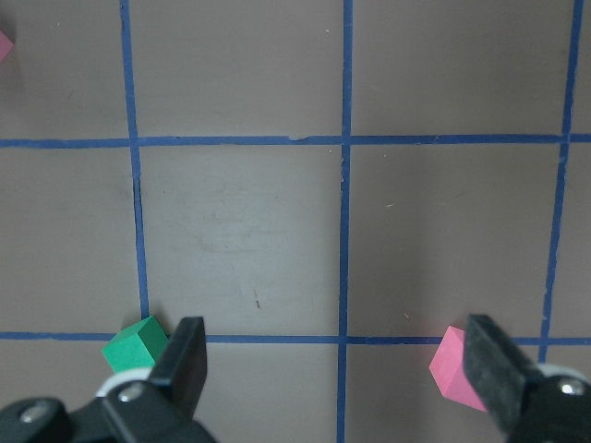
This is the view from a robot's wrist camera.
> depth from camera for the surface at [548, 221]
About 487 mm.
> Determine whether the surface at [436, 391] is positioned at a distance of less than 310 mm from the camera.
no
> Check whether the distance from the camera to the surface at [188, 401] is below 53 mm.
no
> Camera-wise, the surface at [203, 414] or the surface at [396, 37], which is closer?
The surface at [396, 37] is closest.
> Depth estimate for the surface at [240, 368], please.
About 530 mm from the camera.
> How far does the camera sit from the surface at [263, 18]?
458 mm, roughly.
> The surface at [436, 391] to the surface at [188, 401], how far?
~476 mm
